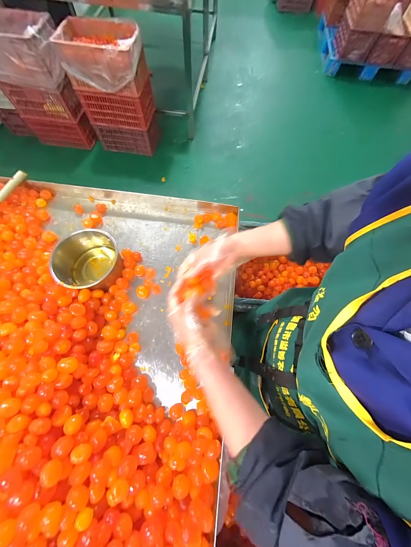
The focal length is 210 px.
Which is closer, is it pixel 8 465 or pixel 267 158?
pixel 8 465

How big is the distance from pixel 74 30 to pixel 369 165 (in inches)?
98.58

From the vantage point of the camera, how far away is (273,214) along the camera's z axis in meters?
1.902

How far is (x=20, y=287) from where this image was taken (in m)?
0.491

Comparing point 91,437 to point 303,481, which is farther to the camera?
point 91,437

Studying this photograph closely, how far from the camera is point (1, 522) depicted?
12.08 inches

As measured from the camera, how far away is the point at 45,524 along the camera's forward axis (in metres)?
0.319

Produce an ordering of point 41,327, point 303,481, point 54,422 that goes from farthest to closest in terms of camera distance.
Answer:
point 41,327, point 54,422, point 303,481

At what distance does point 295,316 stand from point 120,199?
1.927 ft

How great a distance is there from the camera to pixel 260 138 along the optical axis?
194.3 centimetres

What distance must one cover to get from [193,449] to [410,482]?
368 mm

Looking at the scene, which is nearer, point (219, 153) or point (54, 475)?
point (54, 475)

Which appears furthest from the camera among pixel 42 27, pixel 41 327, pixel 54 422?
pixel 42 27

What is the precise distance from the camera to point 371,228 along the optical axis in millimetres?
250

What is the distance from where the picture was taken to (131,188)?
6.045 feet

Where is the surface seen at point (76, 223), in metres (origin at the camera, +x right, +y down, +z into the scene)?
(-0.376, -0.148, 0.616)

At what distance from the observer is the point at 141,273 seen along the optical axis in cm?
56.3

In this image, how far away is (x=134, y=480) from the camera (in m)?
0.372

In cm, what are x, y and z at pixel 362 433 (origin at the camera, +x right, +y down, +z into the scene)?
(13.6, 13.8, 18.1)

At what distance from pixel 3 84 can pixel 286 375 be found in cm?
233.6

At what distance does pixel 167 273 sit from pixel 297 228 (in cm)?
34.6

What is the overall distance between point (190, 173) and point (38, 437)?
194.7cm

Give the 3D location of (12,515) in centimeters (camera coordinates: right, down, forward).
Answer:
(-27.4, 34.4, 31.2)
